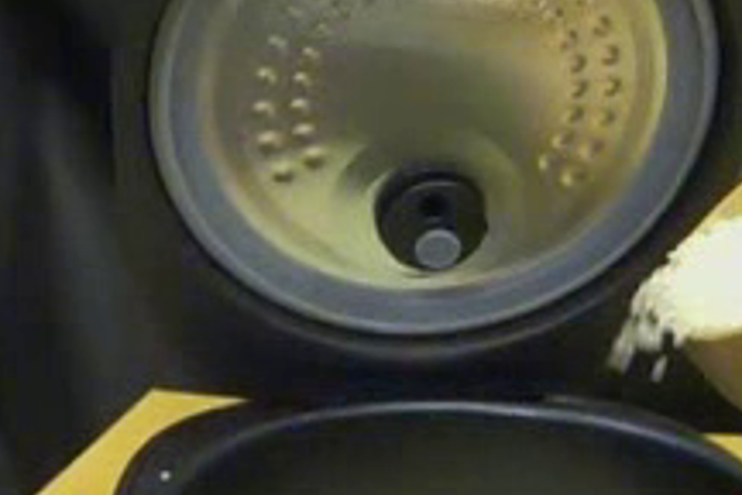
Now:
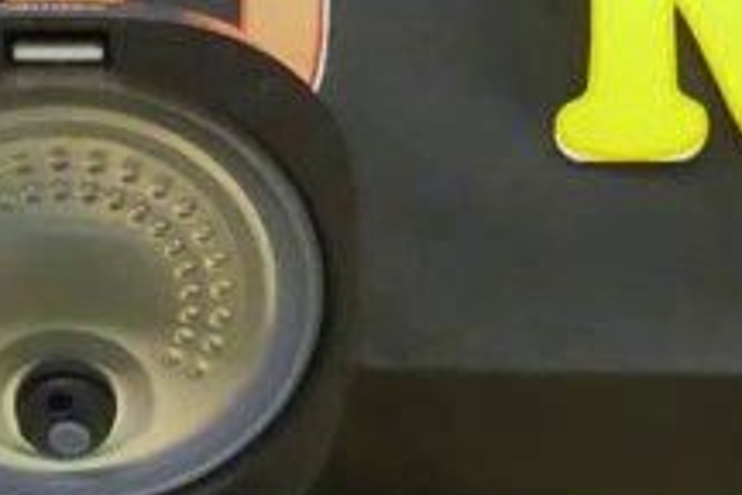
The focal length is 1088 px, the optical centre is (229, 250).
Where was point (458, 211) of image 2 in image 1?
hidden
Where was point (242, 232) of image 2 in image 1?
[642, 20]
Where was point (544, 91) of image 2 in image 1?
out of view
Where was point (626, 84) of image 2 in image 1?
out of view
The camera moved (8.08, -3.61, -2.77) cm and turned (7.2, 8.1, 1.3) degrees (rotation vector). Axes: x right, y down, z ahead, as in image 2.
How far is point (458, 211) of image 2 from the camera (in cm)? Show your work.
Match in image 1: hidden, so can't triangulate
Estimated depth ≈ 76.3 cm
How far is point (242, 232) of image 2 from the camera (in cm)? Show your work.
Match in image 1: (642, 20)
Lens distortion: too large to triangulate
Estimated depth ≈ 38.0 cm
